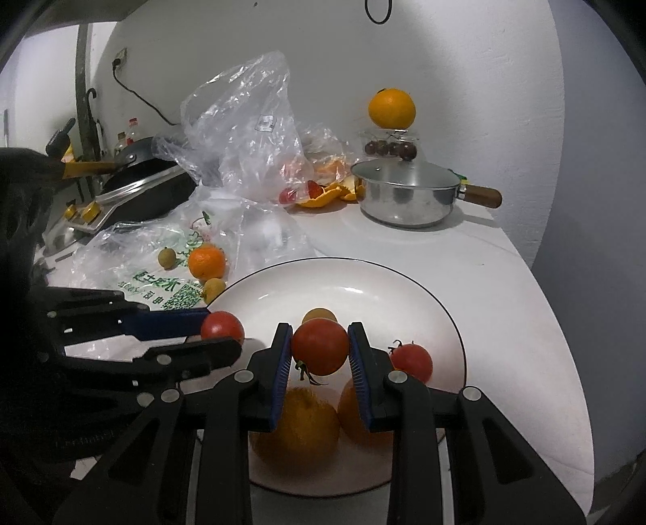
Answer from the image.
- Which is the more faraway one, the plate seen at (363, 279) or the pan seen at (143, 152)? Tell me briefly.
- Farther: the pan
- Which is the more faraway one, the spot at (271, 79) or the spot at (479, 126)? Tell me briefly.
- Farther: the spot at (479, 126)
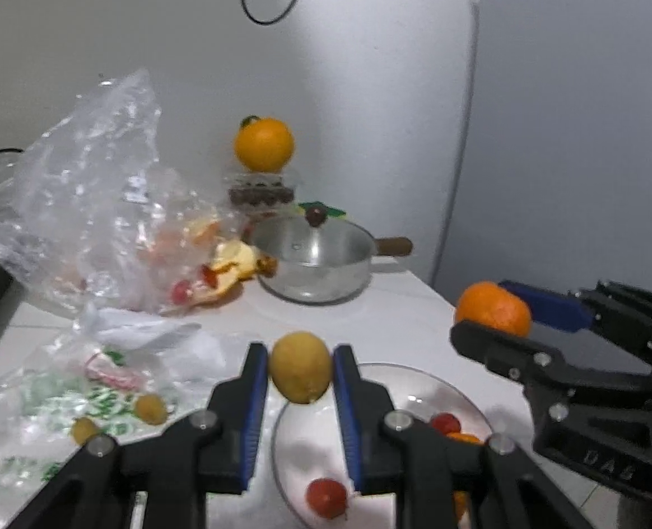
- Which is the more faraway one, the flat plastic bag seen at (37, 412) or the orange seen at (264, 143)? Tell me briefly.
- Farther: the orange
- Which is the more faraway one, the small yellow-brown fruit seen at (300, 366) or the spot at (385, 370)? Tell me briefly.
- Farther: the spot at (385, 370)
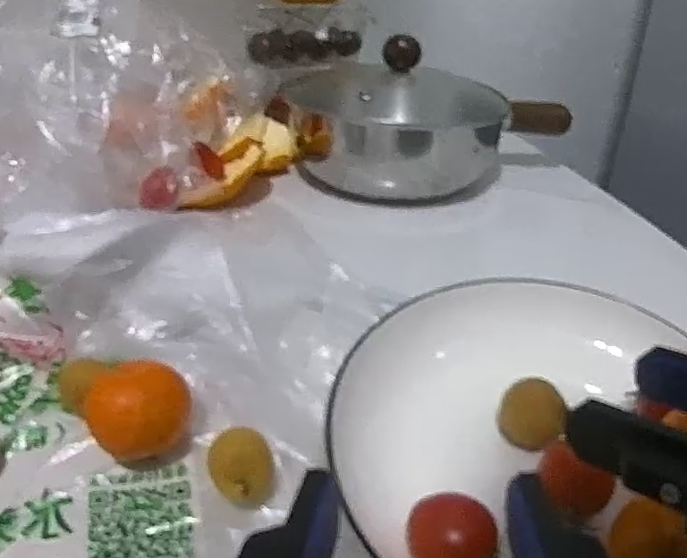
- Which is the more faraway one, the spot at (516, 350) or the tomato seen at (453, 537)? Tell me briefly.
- Farther: the spot at (516, 350)
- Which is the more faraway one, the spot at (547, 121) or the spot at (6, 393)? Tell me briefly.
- Farther: the spot at (547, 121)
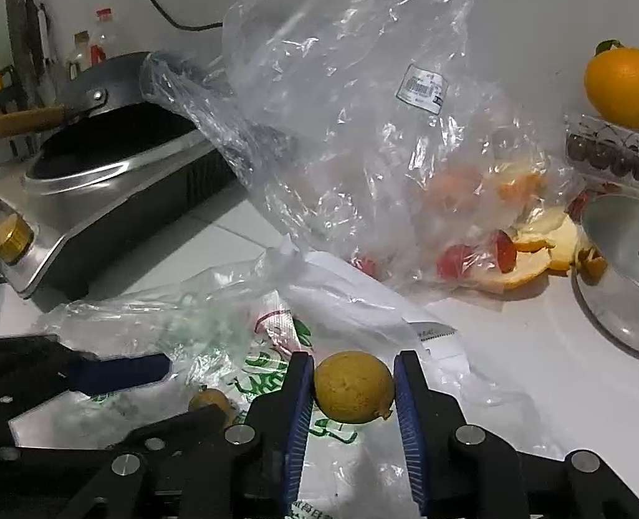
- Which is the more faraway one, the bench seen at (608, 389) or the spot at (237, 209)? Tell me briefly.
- Farther: the spot at (237, 209)
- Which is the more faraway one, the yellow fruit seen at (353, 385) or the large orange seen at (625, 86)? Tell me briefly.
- Farther: the large orange
